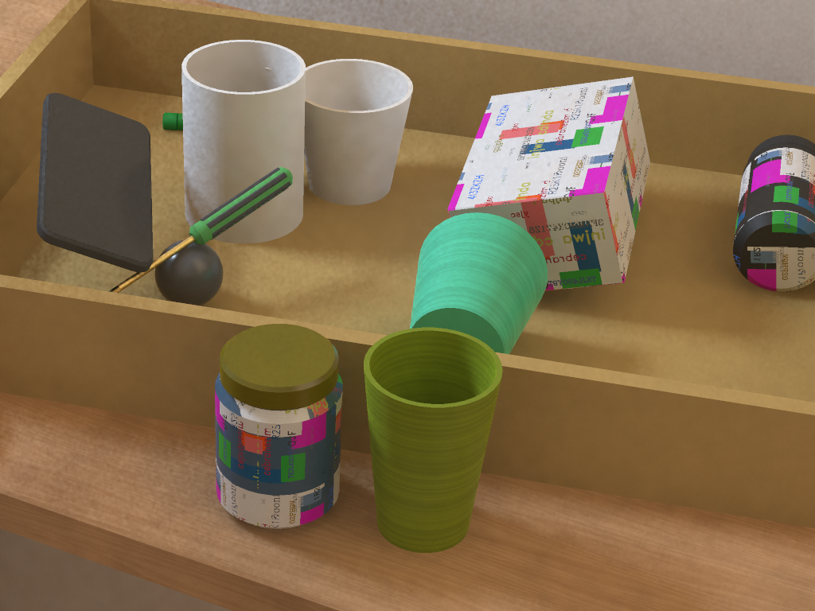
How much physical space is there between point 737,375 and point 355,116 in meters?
0.31

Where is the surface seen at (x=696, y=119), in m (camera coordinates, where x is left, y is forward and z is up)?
(-0.207, 1.339, 0.133)

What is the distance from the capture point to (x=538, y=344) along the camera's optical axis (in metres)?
1.16

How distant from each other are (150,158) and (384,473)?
34.2 cm

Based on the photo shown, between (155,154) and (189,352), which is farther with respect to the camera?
(155,154)

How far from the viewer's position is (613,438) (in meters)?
1.02

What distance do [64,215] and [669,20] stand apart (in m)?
0.58

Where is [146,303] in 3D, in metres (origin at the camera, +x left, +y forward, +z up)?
(0.147, 1.049, 0.001)

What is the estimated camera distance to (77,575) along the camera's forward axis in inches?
84.09

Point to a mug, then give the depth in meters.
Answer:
[243,133], 1.199 meters

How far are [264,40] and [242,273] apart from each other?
0.786 ft

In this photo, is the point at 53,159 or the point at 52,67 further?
the point at 52,67

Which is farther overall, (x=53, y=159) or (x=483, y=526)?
(x=53, y=159)

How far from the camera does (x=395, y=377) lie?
99.2cm

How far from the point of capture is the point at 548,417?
1.02 m

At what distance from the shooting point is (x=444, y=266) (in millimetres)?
1099

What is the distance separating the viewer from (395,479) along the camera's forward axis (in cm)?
96.8

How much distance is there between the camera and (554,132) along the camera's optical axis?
1.23 metres
